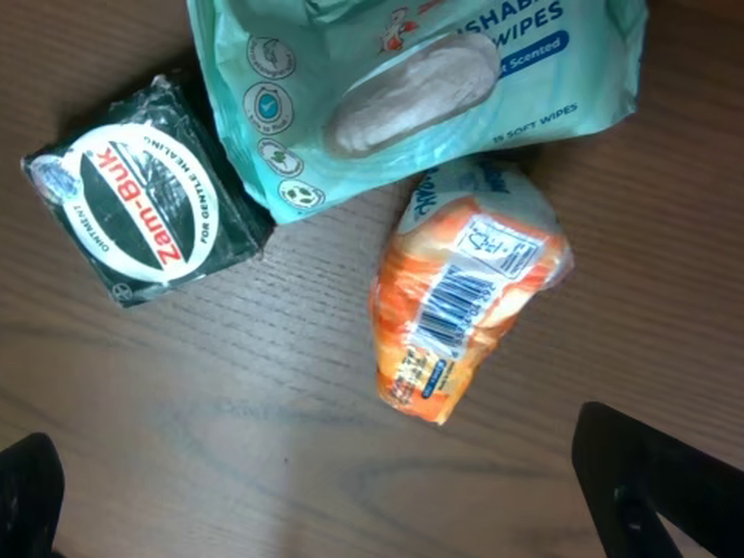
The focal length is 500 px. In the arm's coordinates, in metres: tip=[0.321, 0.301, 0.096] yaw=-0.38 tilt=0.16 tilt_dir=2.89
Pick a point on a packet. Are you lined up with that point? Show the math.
Packet: at (479, 250)
Where the gripper would land: (345, 249)
Error right in the picture ~ 0.037 m
Error up in the picture ~ 0.024 m
Picture right, in the arm's axes = (cos(yaw), sin(yaw)) = (cos(-0.38), sin(-0.38)) = (0.929, -0.371)
Picture up, in the arm's axes = (-sin(yaw), cos(yaw)) = (0.371, 0.929)
Move = error right * picture right + error up * picture up = 0.037 * (0.929, -0.371) + 0.024 * (0.371, 0.929) = (0.043, 0.009) m
New position = tip + move = (0.321, 0.301) + (0.043, 0.009) = (0.364, 0.310) m
Length of the move = sqrt(0.043**2 + 0.009**2) = 0.044 m
Lined up (within 0.02 m)? 0.044 >= 0.02, so no
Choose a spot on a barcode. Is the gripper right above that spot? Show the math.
Barcode: at (462, 295)
Where the gripper would land: (345, 249)
Error right in the picture ~ 0.035 m
Error up in the picture ~ 0.011 m (measured parallel to the ground, though from here the point appears below the landing spot)
Picture right, in the arm's axes = (cos(yaw), sin(yaw)) = (cos(-0.38), sin(-0.38)) = (0.929, -0.371)
Picture up, in the arm's axes = (-sin(yaw), cos(yaw)) = (0.371, 0.929)
Move = error right * picture right + error up * picture up = 0.035 * (0.929, -0.371) + 0.011 * (0.371, 0.929) = (0.037, -0.003) m
New position = tip + move = (0.321, 0.301) + (0.037, -0.003) = (0.358, 0.298) m
Length of the move = sqrt(0.037**2 + (-0.003)**2) = 0.037 m
Lined up (within 0.02 m)? 0.037 >= 0.02, so no
